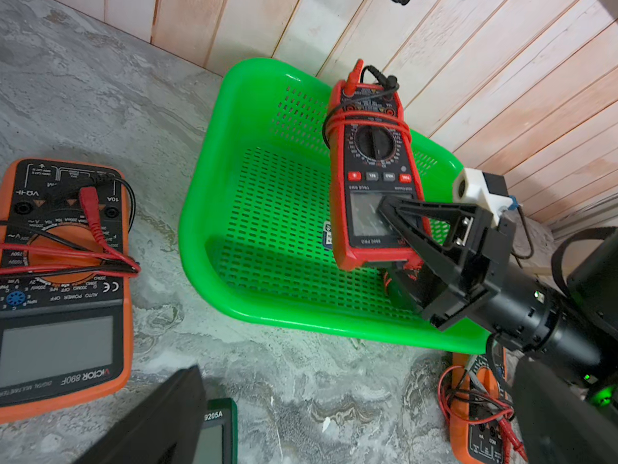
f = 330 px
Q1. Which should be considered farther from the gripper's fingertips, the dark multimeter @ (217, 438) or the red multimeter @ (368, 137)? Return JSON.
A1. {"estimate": "red multimeter"}

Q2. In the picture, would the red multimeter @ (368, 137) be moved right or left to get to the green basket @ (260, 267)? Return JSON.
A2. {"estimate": "left"}

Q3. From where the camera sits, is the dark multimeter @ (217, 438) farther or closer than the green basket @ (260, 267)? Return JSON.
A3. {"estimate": "closer"}

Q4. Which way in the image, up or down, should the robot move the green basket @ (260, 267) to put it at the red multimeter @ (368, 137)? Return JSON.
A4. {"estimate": "up"}

